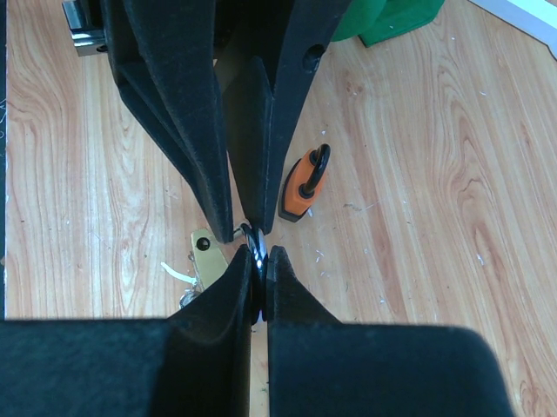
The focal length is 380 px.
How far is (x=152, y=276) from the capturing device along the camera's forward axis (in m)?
0.258

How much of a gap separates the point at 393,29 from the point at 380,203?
175 mm

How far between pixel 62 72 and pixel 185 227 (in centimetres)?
15.3

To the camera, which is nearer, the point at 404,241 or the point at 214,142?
the point at 214,142

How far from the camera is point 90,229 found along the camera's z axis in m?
0.258

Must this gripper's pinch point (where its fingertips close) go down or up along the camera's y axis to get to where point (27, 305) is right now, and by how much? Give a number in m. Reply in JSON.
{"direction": "down", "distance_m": 0.043}

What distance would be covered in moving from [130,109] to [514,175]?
0.339m

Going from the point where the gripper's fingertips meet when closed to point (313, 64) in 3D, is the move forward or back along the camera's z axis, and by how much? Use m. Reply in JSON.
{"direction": "back", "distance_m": 0.031}

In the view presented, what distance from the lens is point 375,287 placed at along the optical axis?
28.8cm

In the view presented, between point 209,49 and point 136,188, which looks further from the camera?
point 136,188

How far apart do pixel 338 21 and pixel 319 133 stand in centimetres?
20.7

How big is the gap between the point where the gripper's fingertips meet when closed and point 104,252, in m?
0.156

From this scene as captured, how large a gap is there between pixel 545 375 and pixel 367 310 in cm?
15.9

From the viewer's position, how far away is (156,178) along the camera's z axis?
10.87 inches

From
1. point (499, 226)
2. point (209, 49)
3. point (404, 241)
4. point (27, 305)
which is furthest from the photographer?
point (499, 226)

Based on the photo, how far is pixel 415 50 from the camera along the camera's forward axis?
14.10 inches

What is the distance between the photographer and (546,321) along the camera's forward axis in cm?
31.0

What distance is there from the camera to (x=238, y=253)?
131 mm

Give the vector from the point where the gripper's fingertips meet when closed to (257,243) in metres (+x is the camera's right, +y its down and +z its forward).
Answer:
(-0.003, -0.005, -0.008)

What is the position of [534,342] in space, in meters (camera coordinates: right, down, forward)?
(0.210, 0.110, 0.303)

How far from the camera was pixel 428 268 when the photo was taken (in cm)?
30.1

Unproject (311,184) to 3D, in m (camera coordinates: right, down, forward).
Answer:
(0.020, -0.015, 0.233)

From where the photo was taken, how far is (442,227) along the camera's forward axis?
0.314 meters

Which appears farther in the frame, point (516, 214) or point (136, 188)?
point (516, 214)

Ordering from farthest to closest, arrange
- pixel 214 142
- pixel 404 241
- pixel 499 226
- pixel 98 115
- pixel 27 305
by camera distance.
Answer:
pixel 499 226 → pixel 404 241 → pixel 98 115 → pixel 27 305 → pixel 214 142

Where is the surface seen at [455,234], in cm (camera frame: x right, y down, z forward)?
(15.0, 2.2, 31.4)

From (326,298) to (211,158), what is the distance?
0.186 meters
